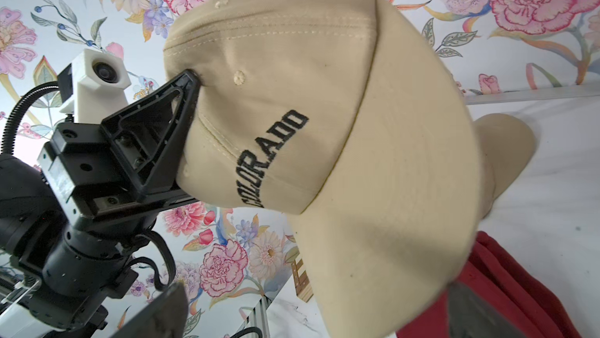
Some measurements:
The along-axis distance from the fingertips to the tan cap at [331, 132] works out to 0.06 m.
The along-axis distance from the fingertips to the brim at [399, 173] works out to 0.03 m.
I need to move sideways to line up with the brim at [399, 173], and the move is 0.03 m to the right.
